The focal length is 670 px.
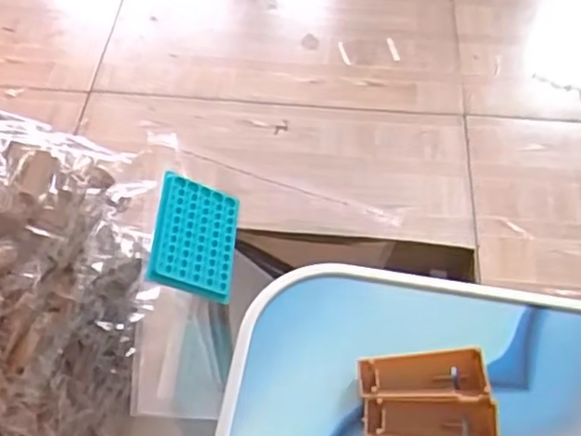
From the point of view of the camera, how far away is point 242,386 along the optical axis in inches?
10.79

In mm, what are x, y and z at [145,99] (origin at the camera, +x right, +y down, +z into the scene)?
(-231, -190, 1077)

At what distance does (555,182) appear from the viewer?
1.017 m

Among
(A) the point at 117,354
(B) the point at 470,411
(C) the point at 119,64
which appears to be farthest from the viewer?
(C) the point at 119,64

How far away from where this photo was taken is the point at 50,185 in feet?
2.062

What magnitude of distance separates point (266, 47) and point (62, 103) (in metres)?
0.360

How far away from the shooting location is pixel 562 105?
112.1 cm

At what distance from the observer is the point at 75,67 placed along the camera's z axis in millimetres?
1124

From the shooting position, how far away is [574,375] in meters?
0.276

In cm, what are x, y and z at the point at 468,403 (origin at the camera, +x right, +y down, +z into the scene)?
(6.8, 7.1, 25.7)

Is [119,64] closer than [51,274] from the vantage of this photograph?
No

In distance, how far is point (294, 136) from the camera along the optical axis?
104.5cm

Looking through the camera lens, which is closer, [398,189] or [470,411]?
[470,411]

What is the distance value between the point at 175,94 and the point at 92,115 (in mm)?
138

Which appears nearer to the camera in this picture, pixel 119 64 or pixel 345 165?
pixel 345 165

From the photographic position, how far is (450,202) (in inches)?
38.89

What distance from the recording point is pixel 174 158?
0.769 metres

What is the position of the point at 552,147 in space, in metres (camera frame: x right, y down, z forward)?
(0.413, -0.110, 1.056)

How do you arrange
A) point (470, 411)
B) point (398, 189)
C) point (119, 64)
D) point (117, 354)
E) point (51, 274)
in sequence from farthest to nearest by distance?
point (119, 64) > point (398, 189) > point (117, 354) > point (51, 274) > point (470, 411)

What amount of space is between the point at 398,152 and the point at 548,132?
0.822 feet

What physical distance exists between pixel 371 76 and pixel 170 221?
0.571 m

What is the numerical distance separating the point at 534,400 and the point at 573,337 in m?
0.035

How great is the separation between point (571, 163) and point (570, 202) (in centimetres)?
7.5
